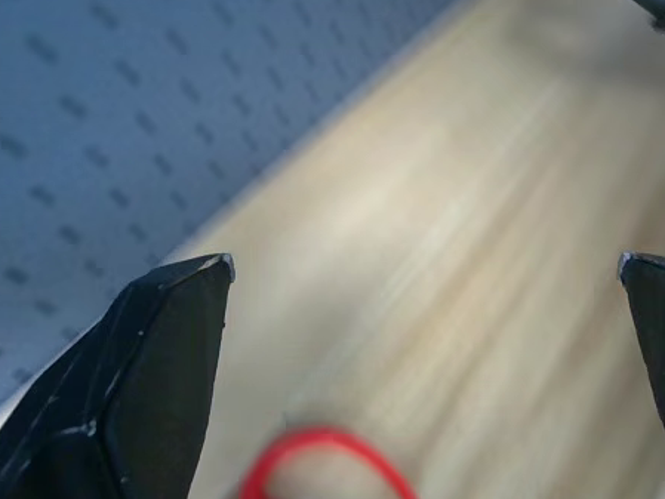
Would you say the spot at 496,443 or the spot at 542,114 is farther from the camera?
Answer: the spot at 542,114
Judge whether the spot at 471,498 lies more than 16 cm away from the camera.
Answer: yes
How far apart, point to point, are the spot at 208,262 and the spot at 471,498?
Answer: around 19.5 cm
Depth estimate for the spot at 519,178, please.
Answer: around 34.2 cm
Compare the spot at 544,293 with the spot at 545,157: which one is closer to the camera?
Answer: the spot at 544,293
